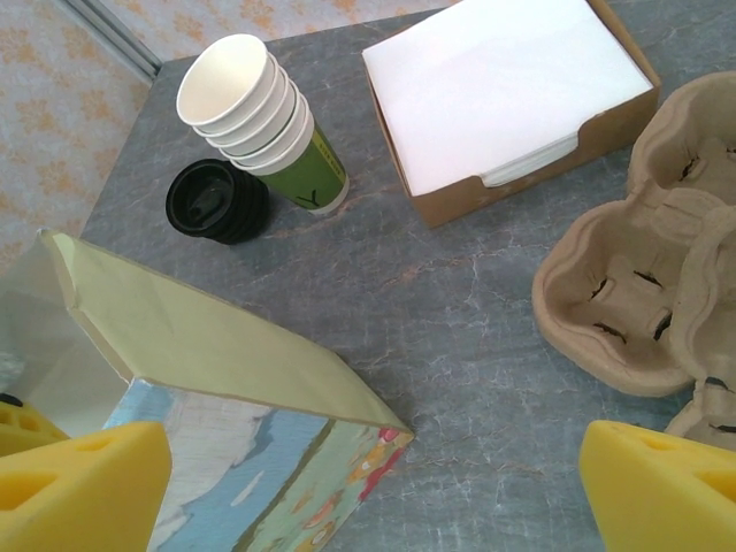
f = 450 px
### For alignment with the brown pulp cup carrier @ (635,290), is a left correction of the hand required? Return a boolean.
False

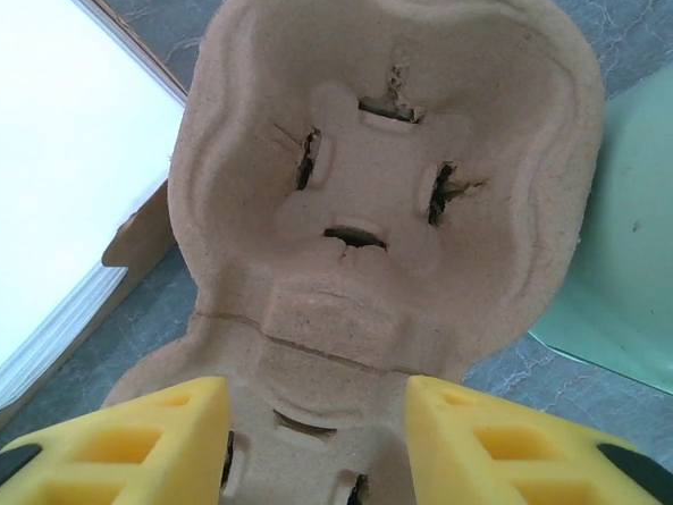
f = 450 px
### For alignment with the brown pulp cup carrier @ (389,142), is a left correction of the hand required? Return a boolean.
False

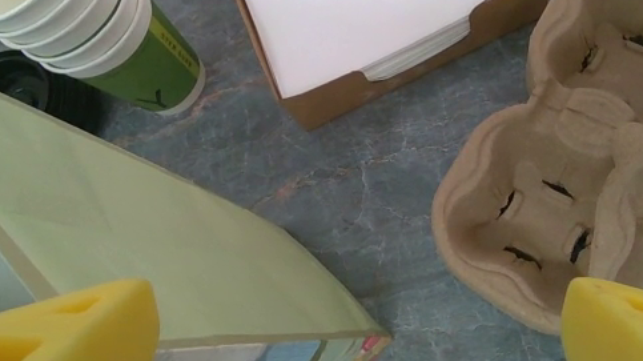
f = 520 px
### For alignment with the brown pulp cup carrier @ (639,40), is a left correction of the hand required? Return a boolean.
False

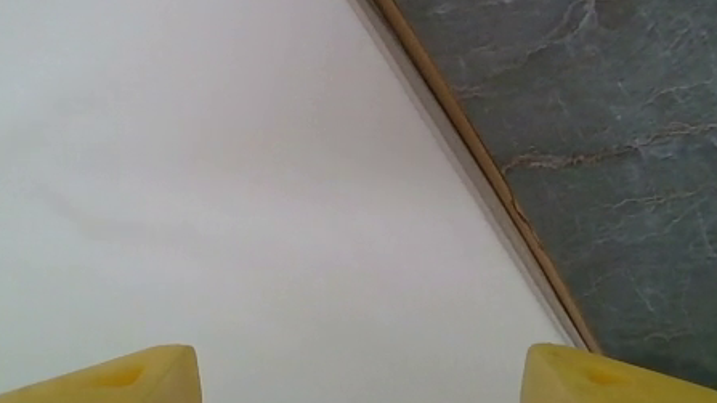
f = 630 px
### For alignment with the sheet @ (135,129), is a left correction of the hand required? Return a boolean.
True

